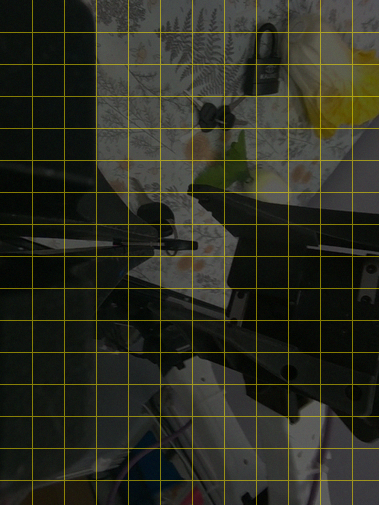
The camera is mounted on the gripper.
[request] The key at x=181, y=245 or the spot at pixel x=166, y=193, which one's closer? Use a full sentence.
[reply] Weighing the spot at pixel x=166, y=193 against the key at x=181, y=245 for camera distance, the nearer is the key at x=181, y=245.
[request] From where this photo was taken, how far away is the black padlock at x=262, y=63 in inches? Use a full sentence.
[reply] Along the camera's viewing axis, the black padlock at x=262, y=63 is 16.9 inches out.
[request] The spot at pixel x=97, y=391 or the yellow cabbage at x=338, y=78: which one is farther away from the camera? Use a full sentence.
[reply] Of the spot at pixel x=97, y=391 and the yellow cabbage at x=338, y=78, the camera is farther from the spot at pixel x=97, y=391.
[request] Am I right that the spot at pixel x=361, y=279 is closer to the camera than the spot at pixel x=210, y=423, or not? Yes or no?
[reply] yes
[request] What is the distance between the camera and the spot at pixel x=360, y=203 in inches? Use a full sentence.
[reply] From the viewpoint of this photo, the spot at pixel x=360, y=203 is 27.5 inches away.
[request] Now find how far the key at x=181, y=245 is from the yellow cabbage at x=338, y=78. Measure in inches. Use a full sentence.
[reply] As the crow flies, the yellow cabbage at x=338, y=78 to the key at x=181, y=245 is 17.6 inches.
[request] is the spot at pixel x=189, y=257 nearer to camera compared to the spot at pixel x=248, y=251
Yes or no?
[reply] no
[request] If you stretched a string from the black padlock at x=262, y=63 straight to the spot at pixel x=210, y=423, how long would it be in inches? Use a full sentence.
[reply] From the black padlock at x=262, y=63 to the spot at pixel x=210, y=423 it is 20.5 inches.
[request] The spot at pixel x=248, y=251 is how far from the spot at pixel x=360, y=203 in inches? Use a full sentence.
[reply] Taking depth into account, the spot at pixel x=360, y=203 and the spot at pixel x=248, y=251 are 23.6 inches apart.
